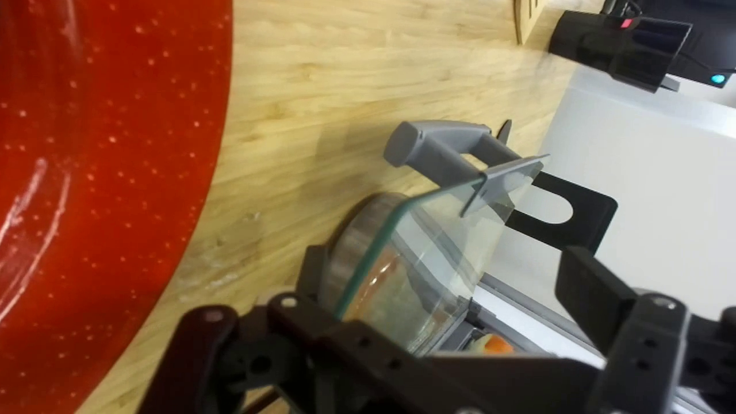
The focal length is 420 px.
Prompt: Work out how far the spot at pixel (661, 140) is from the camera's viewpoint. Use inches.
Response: 36.8 in

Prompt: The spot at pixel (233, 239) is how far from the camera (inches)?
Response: 7.4 in

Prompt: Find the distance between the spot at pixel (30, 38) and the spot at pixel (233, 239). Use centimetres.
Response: 11.1 cm

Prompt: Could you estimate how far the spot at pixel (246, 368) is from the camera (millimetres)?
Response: 111 mm

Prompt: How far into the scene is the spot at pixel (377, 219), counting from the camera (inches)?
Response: 10.9 in

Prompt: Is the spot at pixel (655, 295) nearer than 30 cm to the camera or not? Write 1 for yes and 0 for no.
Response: 1

